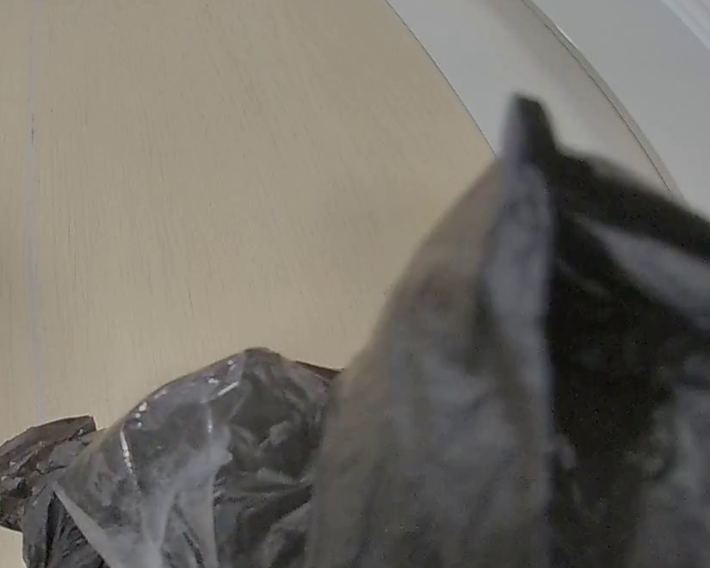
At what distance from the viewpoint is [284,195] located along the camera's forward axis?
0.22 metres

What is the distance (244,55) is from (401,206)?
0.14 m

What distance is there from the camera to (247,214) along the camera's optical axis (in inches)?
8.17

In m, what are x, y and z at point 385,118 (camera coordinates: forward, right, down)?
(0.273, 0.020, -0.098)

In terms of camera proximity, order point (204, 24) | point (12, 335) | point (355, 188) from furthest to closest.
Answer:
point (204, 24), point (355, 188), point (12, 335)

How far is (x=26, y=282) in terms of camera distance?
0.16 metres

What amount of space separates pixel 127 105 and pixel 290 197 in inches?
4.24

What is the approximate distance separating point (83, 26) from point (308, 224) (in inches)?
8.61

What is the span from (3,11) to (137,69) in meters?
0.15

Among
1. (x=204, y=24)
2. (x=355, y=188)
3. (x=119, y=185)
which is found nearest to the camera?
(x=119, y=185)

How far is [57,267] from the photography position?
0.544ft

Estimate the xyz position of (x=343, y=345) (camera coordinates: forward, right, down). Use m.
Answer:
(0.188, -0.004, 0.025)

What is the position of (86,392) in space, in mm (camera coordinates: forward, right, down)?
(144, -100, 38)

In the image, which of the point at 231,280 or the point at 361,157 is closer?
the point at 231,280

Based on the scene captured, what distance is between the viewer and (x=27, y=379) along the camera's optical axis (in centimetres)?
13.9

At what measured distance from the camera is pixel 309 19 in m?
0.31

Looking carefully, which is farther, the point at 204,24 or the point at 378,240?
the point at 204,24

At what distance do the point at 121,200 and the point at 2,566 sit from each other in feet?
0.55

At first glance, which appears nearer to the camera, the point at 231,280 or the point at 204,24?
the point at 231,280

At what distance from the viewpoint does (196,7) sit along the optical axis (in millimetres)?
290

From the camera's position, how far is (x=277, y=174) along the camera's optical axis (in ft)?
0.74

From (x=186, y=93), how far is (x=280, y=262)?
12.3 centimetres

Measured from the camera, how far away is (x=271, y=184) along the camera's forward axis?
0.22 meters
